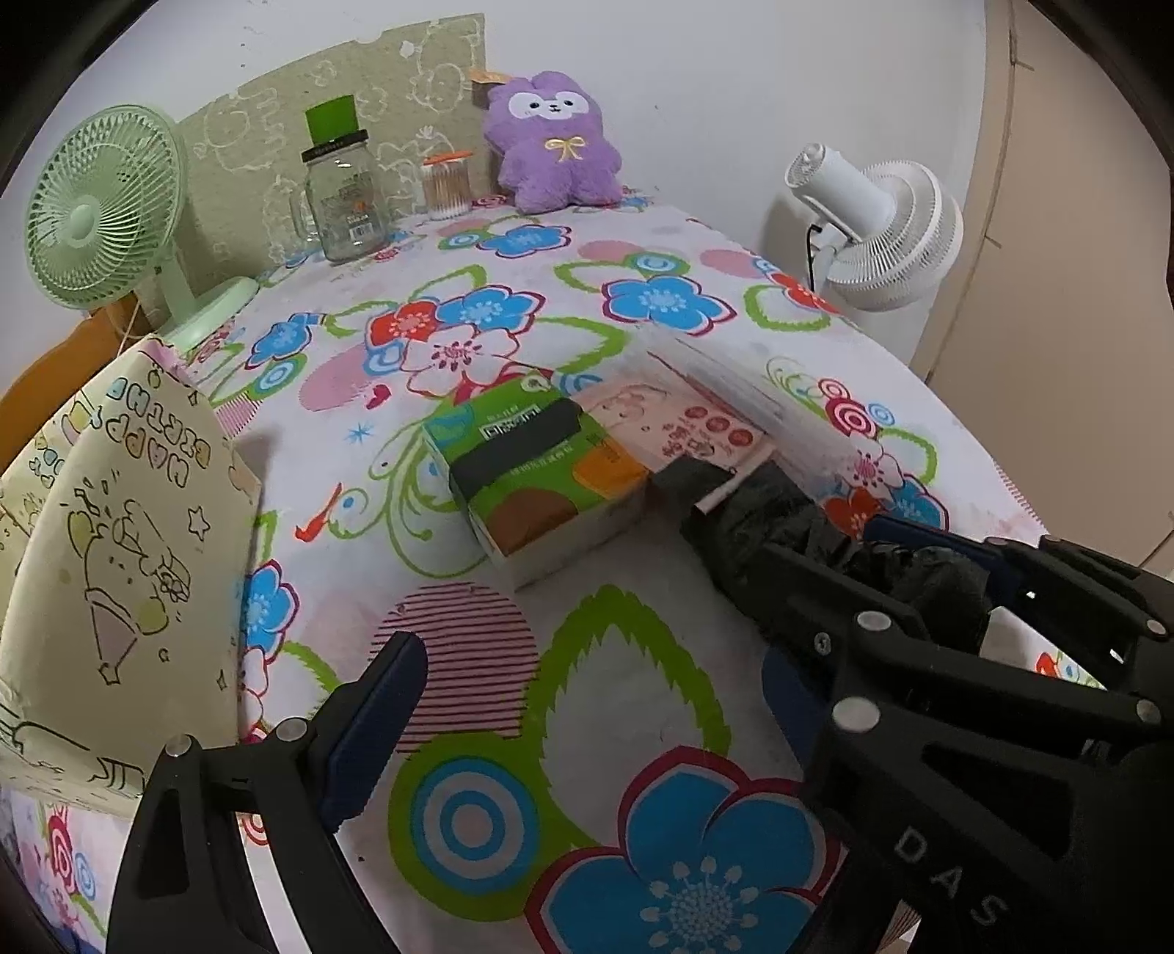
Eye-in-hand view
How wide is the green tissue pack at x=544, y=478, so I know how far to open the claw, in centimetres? 5.5 centimetres
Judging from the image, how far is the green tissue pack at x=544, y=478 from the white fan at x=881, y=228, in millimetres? 677 millimetres
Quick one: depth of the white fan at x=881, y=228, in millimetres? 460 millimetres
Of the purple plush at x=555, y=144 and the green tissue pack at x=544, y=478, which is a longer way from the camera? the purple plush
